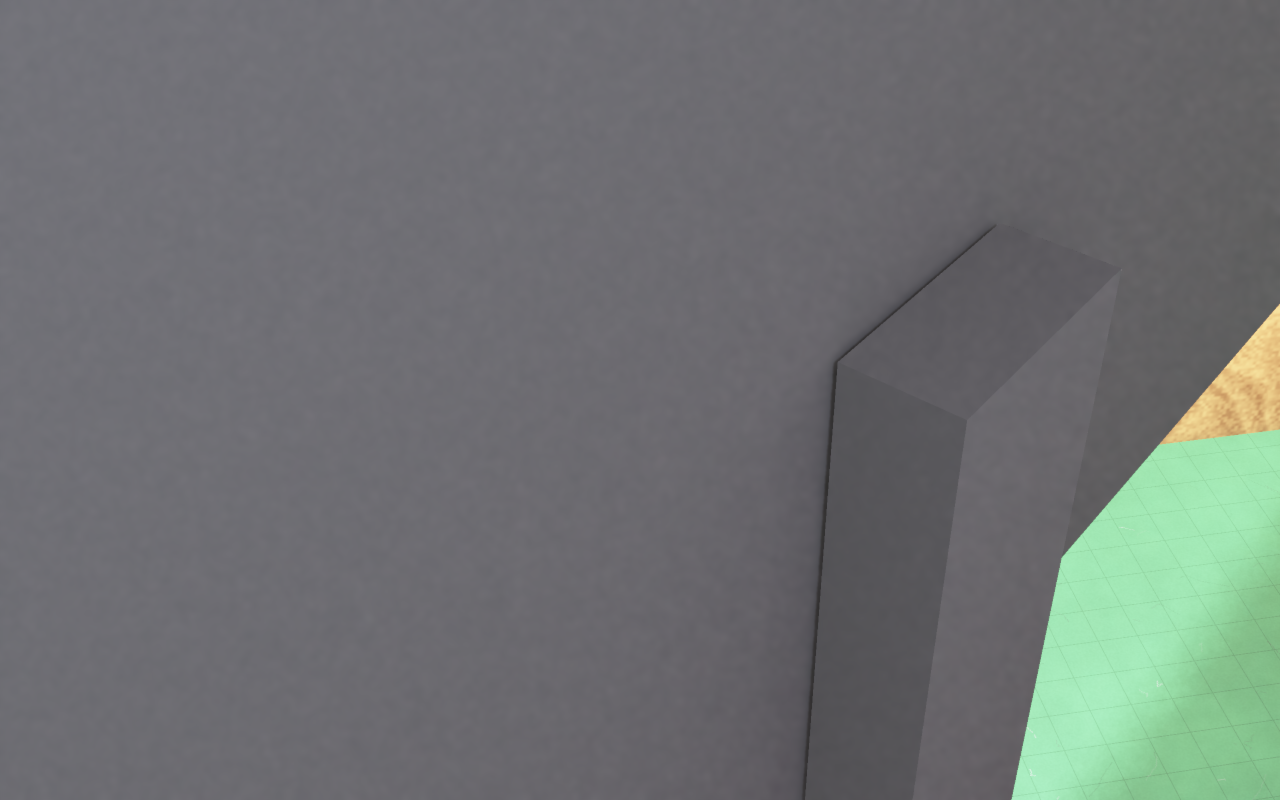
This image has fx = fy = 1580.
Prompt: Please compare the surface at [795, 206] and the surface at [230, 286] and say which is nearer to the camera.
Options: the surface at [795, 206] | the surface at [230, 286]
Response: the surface at [230, 286]

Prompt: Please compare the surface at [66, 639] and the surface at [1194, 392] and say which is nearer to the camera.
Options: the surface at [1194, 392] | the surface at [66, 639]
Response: the surface at [66, 639]

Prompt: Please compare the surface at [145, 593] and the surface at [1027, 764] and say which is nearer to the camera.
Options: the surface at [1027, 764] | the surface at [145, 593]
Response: the surface at [145, 593]

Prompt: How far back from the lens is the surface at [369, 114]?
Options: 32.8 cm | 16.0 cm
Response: 16.0 cm

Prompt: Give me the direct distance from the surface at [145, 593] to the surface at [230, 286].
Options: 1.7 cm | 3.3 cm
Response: 3.3 cm

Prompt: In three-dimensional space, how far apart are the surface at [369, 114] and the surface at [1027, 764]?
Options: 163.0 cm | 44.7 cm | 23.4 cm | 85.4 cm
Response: 44.7 cm

